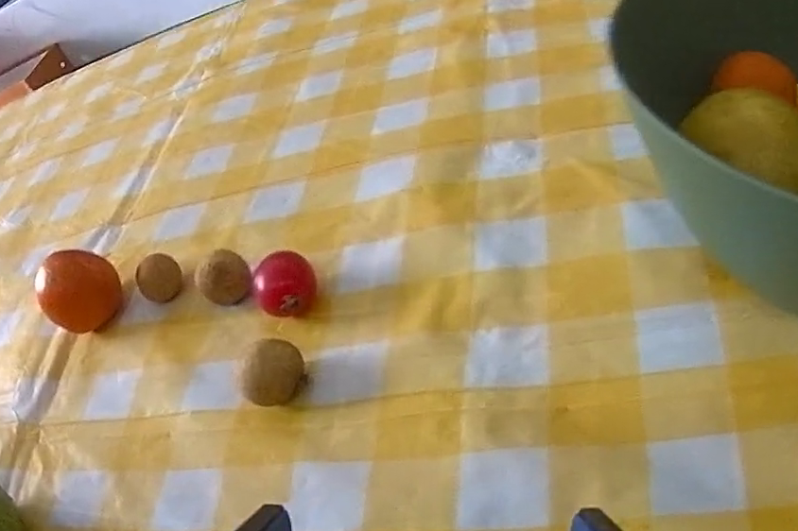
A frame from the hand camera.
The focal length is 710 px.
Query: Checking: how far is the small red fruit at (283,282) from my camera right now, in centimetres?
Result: 29.4 centimetres
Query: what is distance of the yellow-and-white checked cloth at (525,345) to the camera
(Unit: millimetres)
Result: 261 millimetres
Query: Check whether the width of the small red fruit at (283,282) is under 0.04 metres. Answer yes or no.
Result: Yes
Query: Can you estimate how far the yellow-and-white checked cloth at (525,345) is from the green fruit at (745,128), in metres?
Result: 0.112 metres
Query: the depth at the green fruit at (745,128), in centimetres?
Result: 21.0 centimetres
